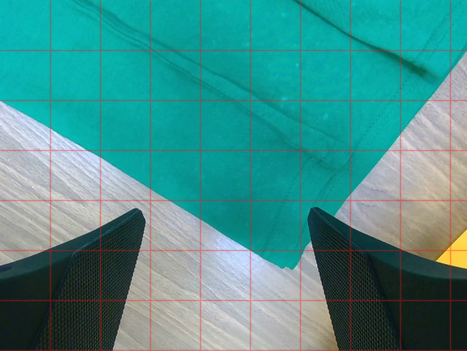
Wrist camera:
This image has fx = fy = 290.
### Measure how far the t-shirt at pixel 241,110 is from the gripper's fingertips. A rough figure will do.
9 cm

